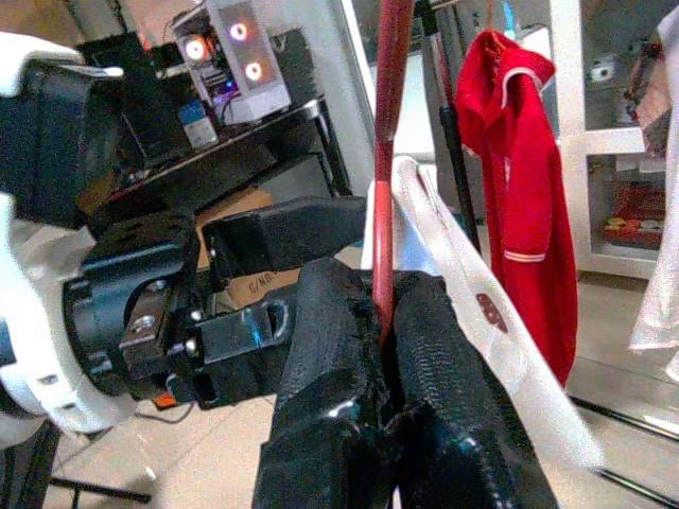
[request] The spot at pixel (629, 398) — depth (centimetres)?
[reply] Estimated at 91.5 cm.
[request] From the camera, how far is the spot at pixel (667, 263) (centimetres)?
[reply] I'd say 65.8 cm.
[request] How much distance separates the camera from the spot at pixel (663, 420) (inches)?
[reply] Roughly 34.5 in.
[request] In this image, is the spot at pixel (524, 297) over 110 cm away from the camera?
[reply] Nope
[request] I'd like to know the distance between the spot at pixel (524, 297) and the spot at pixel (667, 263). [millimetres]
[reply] Roughly 222 mm.
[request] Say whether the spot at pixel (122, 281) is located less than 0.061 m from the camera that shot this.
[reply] Nope
